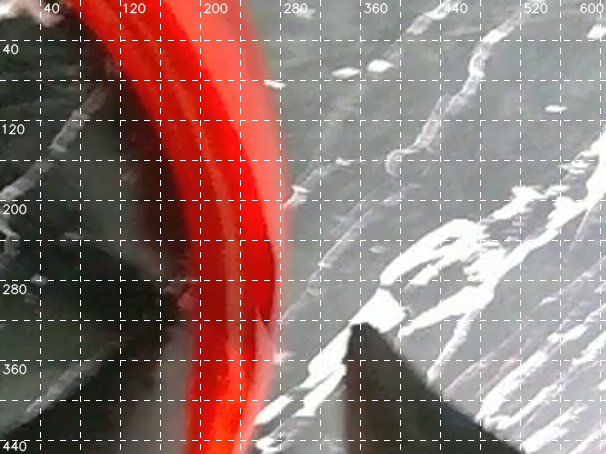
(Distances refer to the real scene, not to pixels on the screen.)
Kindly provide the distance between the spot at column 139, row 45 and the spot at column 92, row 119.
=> about 0.020 m
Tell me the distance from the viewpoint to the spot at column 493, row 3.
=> about 0.129 m
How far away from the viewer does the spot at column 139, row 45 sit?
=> about 0.084 m
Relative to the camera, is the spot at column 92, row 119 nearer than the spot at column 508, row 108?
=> yes
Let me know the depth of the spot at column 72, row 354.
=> about 0.139 m
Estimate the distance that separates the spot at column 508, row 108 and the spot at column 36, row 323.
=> about 0.081 m
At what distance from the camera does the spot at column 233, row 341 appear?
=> about 0.131 m
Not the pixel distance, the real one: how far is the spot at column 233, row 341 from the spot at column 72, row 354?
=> about 0.025 m
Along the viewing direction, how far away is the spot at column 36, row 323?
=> about 0.127 m
